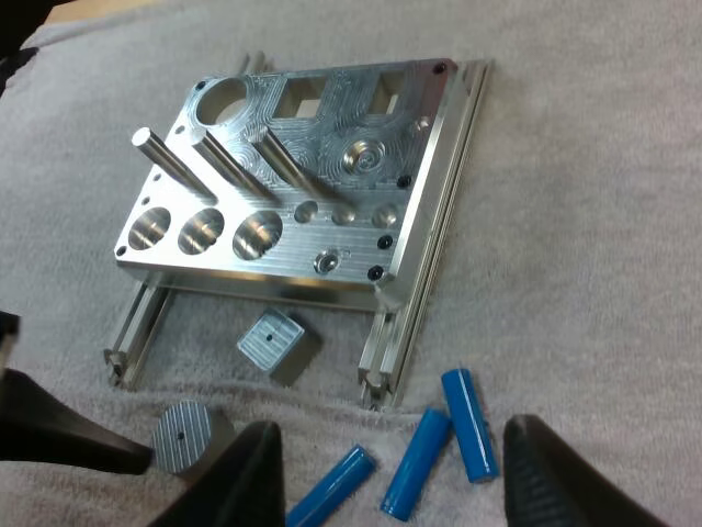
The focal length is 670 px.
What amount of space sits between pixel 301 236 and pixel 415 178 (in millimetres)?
86

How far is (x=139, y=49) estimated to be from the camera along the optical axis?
2.502 ft

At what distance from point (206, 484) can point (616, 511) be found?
0.168 ft

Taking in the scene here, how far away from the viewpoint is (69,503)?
499mm

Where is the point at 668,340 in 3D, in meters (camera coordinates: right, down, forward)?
(0.175, 0.038, 0.381)

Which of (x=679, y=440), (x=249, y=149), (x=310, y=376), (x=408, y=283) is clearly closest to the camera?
(x=679, y=440)

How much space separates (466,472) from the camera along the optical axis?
384mm

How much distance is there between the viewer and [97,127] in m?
0.723

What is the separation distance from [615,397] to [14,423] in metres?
0.303

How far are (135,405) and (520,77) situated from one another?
0.390m

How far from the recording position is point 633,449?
362 millimetres

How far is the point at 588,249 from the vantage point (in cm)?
42.7

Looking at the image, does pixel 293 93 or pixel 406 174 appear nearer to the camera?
pixel 406 174

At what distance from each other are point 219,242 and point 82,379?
0.183 metres

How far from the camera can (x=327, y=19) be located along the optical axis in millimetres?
650

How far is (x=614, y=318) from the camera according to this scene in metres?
0.399

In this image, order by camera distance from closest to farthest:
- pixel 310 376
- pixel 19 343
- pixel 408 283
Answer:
1. pixel 408 283
2. pixel 310 376
3. pixel 19 343

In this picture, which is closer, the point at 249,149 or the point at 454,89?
the point at 454,89

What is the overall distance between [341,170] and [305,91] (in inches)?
4.26

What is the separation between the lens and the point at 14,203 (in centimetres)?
71.9

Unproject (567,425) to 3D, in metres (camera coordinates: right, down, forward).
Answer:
(0.118, 0.086, 0.381)

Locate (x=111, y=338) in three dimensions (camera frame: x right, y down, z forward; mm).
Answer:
(-196, 51, 531)

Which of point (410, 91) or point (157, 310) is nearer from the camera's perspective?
point (410, 91)
